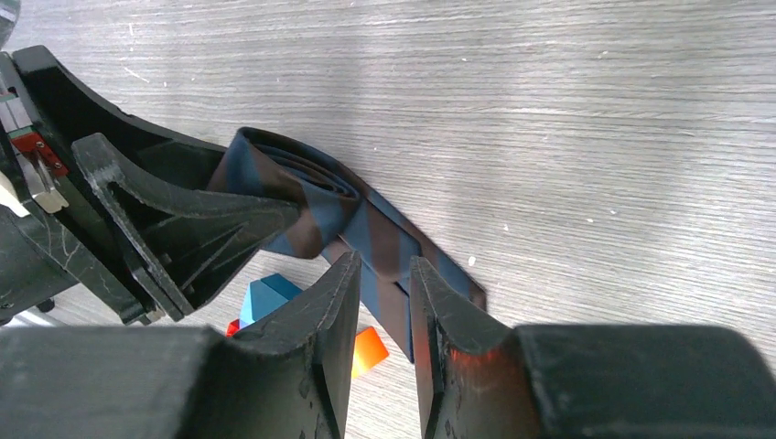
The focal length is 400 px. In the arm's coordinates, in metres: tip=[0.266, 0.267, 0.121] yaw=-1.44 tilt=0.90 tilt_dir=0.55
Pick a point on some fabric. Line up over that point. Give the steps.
Fabric: at (275, 168)
Going straight down, the gripper lands at: (465, 235)
Gap right in the image ≈ -0.087 m
Gap up in the image ≈ 0.040 m
Image right, in the arm's axes = (cos(yaw), sin(yaw)) = (cos(-1.44), sin(-1.44)) = (0.130, -0.991)
Image up, in the arm's axes = (-sin(yaw), cos(yaw)) = (0.991, 0.130)
Move = gap right * image right + gap up * image up = -0.087 * (0.130, -0.991) + 0.040 * (0.991, 0.130) = (0.028, 0.091) m
New position = tip + move = (0.266, 0.267) + (0.028, 0.091) = (0.294, 0.358) m
Length of the move = sqrt(0.028^2 + 0.091^2) = 0.095 m
Already lined up (within 0.02 m)? 0.095 >= 0.02, so no
